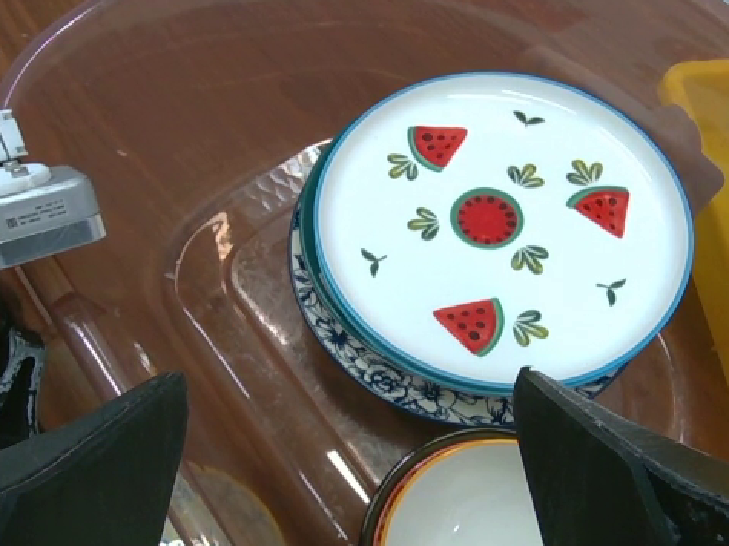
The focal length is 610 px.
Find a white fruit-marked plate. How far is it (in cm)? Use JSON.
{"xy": [504, 226], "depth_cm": 34.2}
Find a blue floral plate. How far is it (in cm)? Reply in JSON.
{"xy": [422, 397], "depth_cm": 32.3}
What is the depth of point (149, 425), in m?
0.123
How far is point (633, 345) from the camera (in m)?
0.300
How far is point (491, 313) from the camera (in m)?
0.318
